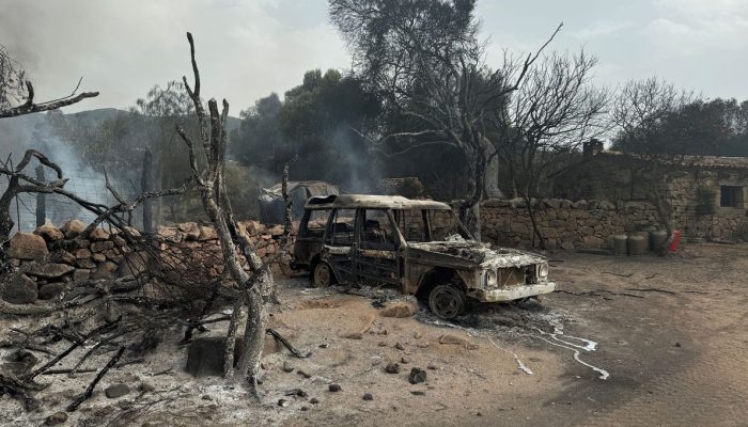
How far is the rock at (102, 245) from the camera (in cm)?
698.4
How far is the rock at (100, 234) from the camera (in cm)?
694.5
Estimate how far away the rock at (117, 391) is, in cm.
405.1
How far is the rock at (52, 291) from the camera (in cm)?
638.7
